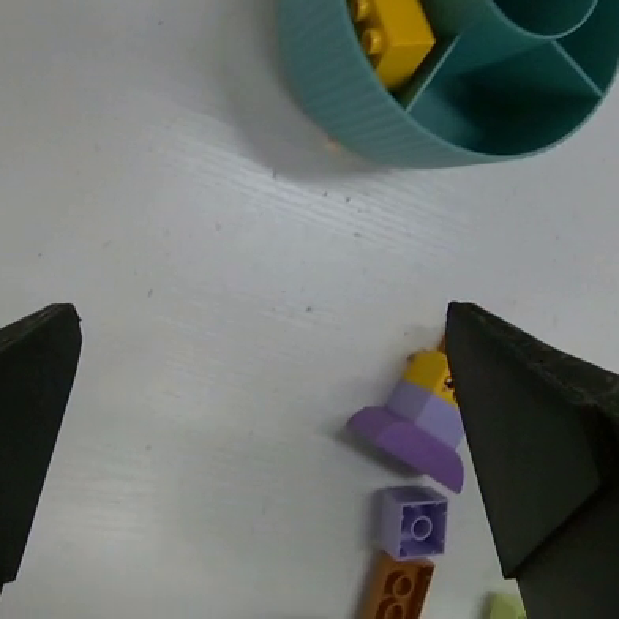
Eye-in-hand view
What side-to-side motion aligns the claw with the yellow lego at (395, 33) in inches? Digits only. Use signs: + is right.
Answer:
1.9
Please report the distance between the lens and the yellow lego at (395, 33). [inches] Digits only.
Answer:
9.1
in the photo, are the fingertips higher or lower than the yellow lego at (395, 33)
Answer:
lower
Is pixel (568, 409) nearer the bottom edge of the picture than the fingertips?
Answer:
yes
